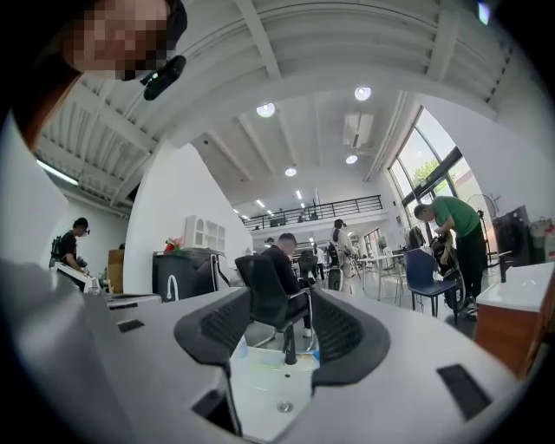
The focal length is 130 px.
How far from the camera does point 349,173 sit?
6916 millimetres

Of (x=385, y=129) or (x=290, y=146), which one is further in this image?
(x=290, y=146)

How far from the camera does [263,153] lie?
20.550ft

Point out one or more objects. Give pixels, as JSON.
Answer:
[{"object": "faucet", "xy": [289, 346]}]

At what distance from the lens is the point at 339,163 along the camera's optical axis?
6820 mm

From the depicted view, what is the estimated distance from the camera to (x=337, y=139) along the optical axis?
17.679 feet

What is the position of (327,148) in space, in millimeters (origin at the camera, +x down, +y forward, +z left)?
(-3790, 5963, -2436)

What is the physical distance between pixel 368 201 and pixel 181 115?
8.226 m

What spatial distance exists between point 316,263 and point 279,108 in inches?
221.30

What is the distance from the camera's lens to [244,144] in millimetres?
5707

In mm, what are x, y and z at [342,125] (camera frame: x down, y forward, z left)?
(-4283, 4650, -2738)

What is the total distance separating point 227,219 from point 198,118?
3054 mm

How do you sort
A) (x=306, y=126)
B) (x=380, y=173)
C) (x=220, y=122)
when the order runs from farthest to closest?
1. (x=380, y=173)
2. (x=306, y=126)
3. (x=220, y=122)

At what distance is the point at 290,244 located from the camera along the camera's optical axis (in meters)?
1.405

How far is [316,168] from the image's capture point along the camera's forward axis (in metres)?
7.170

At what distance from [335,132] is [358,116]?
1365 mm

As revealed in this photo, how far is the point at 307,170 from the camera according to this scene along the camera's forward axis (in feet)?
23.767

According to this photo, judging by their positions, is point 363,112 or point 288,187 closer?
point 363,112
